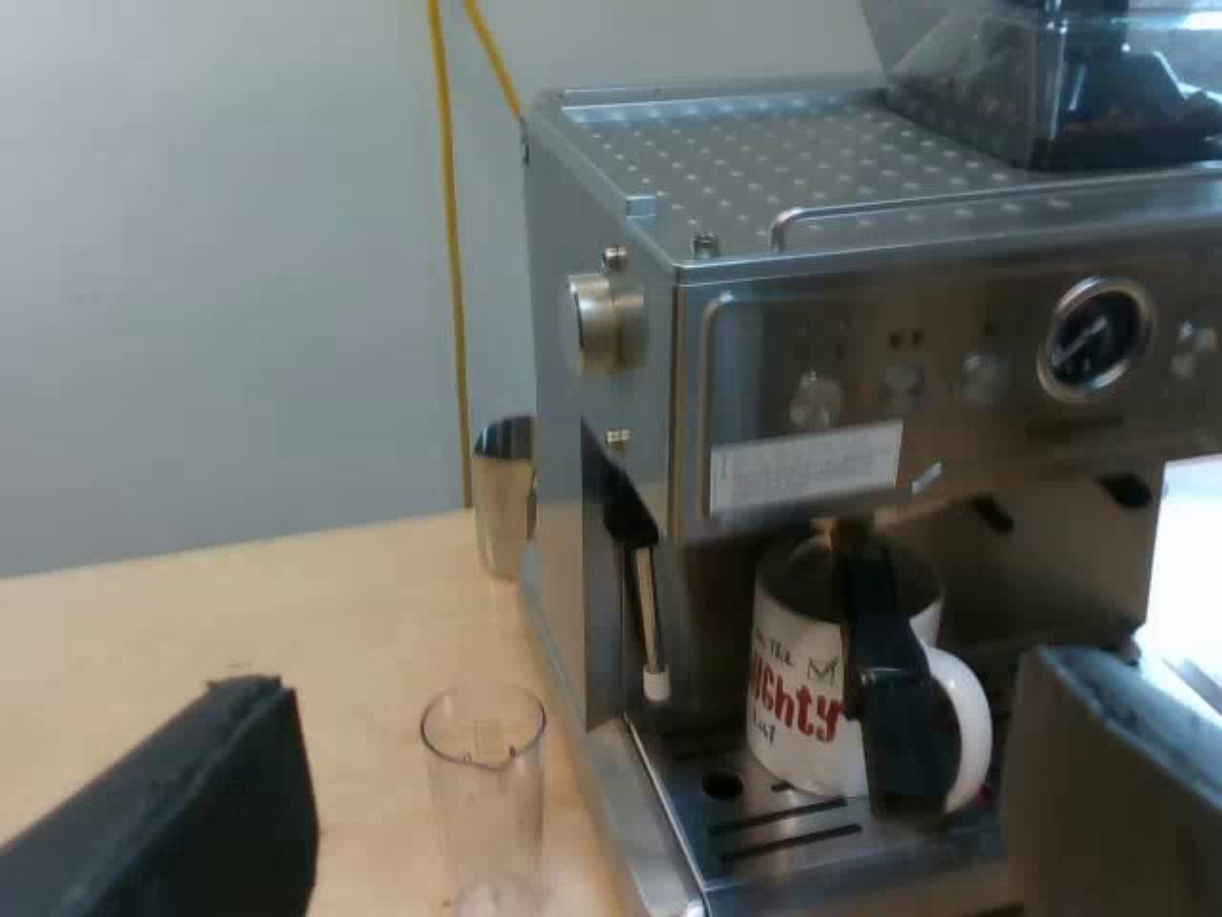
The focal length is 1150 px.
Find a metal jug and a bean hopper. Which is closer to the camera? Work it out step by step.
Metal jug: at (505, 488), depth ~ 73.4 cm
Bean hopper: at (1049, 67), depth ~ 43.6 cm
Compare the depths: 43.6 < 73.4
Closer to the camera: bean hopper
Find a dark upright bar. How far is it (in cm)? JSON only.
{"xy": [888, 669], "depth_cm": 37.3}
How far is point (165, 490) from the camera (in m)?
1.190
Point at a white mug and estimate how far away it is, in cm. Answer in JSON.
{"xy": [812, 679], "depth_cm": 48.8}
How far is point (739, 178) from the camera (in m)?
0.430
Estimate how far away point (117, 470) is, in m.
1.166
